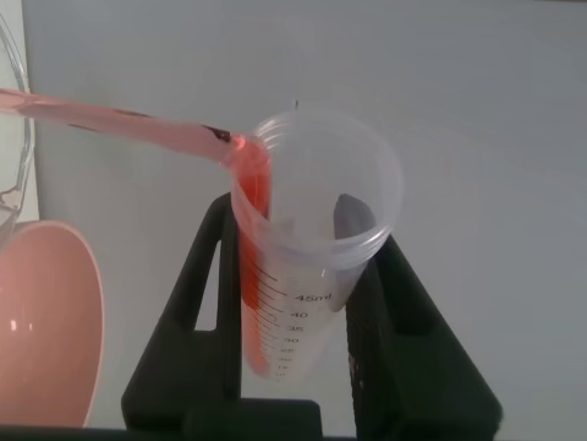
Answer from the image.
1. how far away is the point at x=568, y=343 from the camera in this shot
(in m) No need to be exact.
0.35
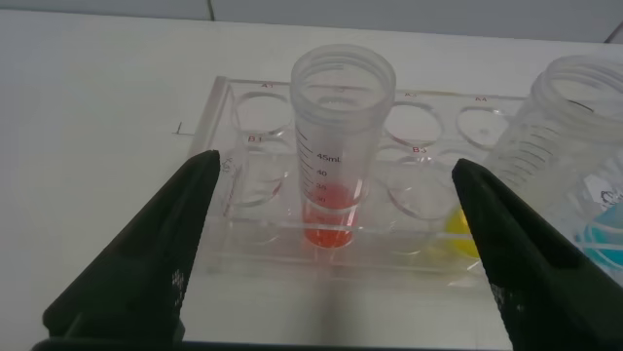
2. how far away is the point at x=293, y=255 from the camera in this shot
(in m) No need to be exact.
0.18
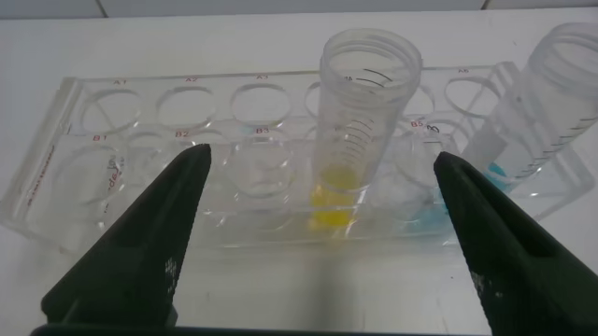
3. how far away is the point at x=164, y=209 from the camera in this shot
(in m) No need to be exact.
0.08
